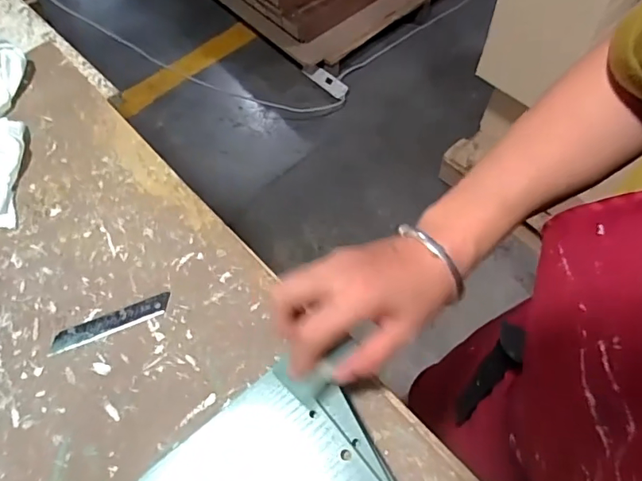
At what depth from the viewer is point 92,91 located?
556 millimetres

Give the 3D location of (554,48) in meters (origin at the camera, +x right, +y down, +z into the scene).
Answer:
(0.503, -0.412, 1.069)

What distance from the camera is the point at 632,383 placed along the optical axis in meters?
0.197

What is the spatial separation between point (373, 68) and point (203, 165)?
74.4 cm

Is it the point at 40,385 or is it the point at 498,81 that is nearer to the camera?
the point at 40,385

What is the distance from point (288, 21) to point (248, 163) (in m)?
0.524

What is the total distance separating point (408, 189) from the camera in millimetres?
1509

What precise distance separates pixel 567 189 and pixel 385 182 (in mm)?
1168

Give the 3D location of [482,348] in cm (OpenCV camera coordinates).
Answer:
(20.1, 13.4, 61.6)

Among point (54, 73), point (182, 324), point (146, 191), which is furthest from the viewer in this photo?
point (54, 73)

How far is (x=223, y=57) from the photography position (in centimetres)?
188.3

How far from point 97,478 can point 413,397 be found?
0.391m

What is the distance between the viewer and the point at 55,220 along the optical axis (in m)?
0.472

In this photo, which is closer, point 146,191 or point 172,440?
point 172,440

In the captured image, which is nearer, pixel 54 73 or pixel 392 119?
pixel 54 73

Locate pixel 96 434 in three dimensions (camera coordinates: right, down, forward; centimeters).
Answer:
(-17.1, 14.8, 37.7)

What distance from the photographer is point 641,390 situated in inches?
7.54

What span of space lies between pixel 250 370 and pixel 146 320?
0.100 meters

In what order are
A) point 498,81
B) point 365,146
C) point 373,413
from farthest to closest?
point 365,146, point 498,81, point 373,413

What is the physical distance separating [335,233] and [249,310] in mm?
1104

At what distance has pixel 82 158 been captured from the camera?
0.506 meters

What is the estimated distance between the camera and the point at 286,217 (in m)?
1.486

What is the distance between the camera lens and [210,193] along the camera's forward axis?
153.2cm
